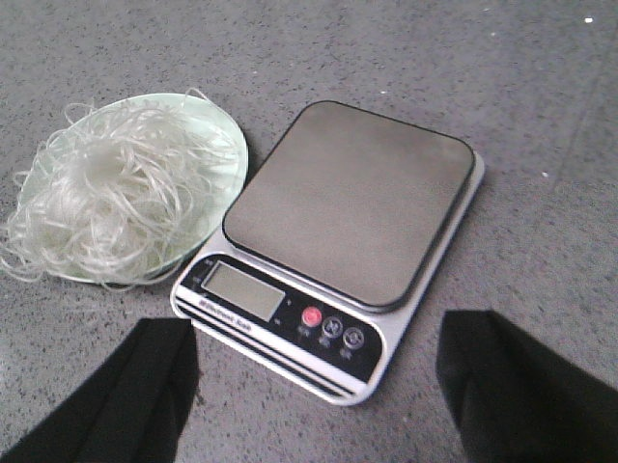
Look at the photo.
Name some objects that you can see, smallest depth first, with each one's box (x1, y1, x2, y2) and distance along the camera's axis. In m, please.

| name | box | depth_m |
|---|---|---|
| silver digital kitchen scale | [171, 101, 484, 405] | 0.296 |
| white noodle pile | [0, 100, 239, 286] | 0.314 |
| pale green plate | [18, 94, 248, 283] | 0.375 |

